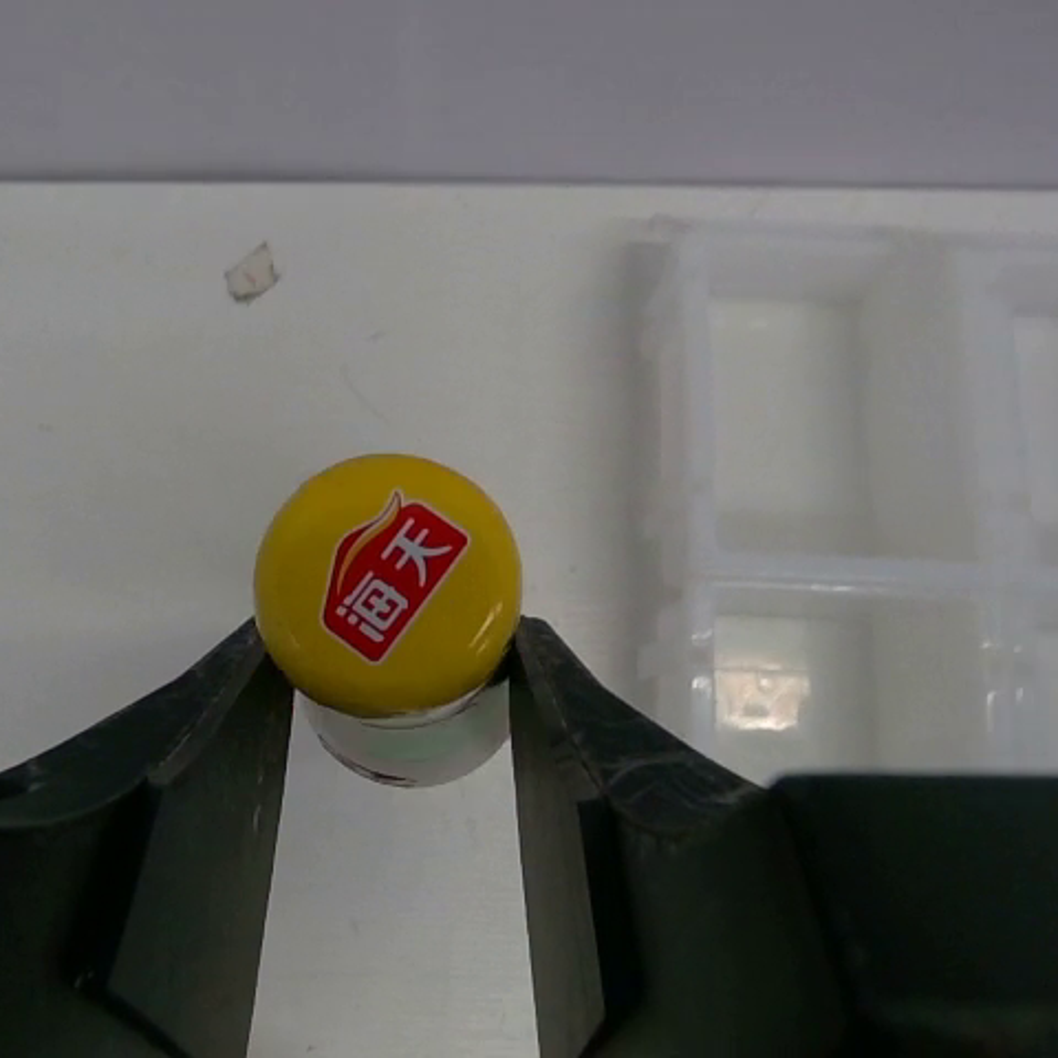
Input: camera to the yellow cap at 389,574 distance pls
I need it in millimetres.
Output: 114 mm
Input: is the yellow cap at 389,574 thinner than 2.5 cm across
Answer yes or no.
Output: No
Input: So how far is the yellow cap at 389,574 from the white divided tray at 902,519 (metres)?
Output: 0.339 m
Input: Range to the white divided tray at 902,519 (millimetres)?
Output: 378 mm
